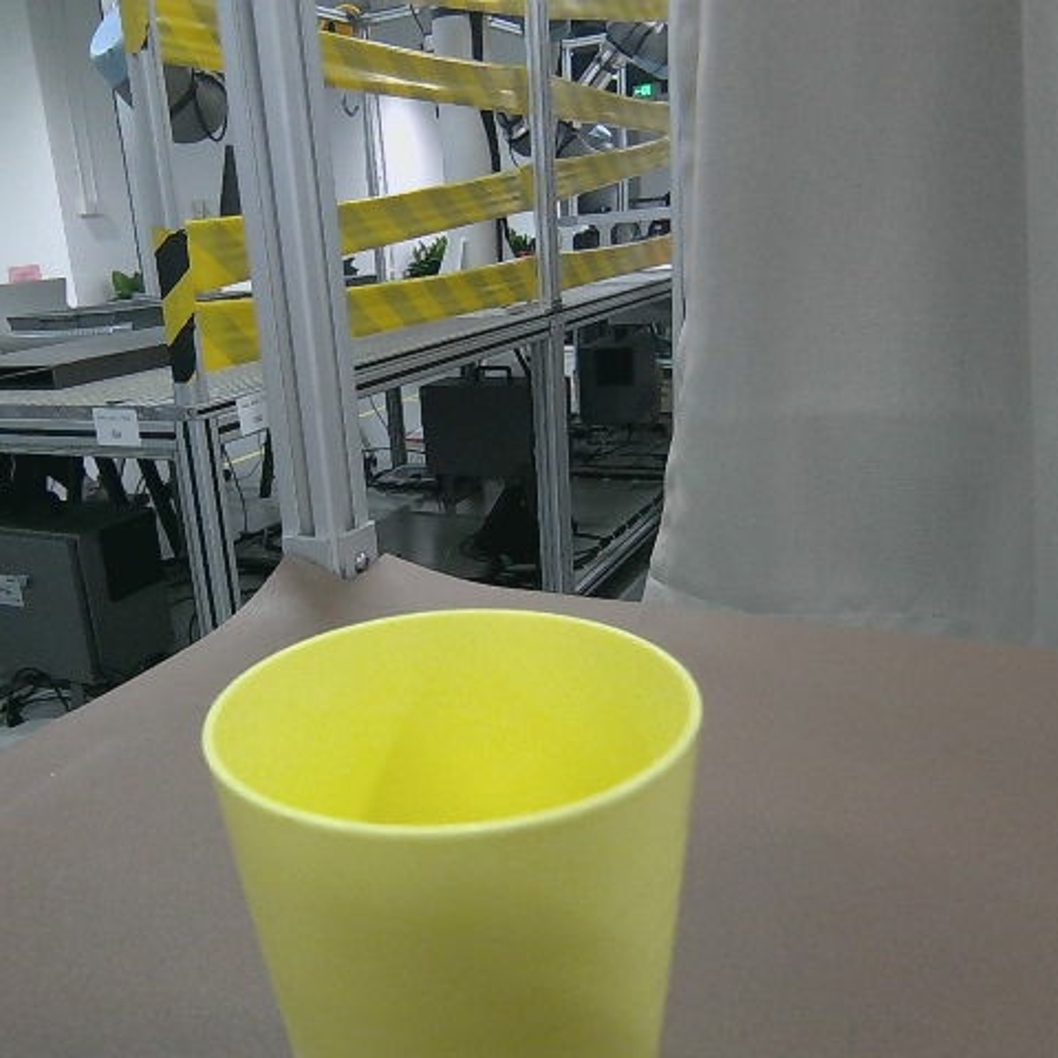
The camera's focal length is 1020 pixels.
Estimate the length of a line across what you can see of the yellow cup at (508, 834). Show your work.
Actual span ≈ 6.7 cm
Edge pixels: (230, 834), (684, 834)
Span in pixels = 684 - 230 = 454 px
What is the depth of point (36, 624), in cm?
200.5
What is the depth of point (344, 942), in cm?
14.2
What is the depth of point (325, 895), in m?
0.140
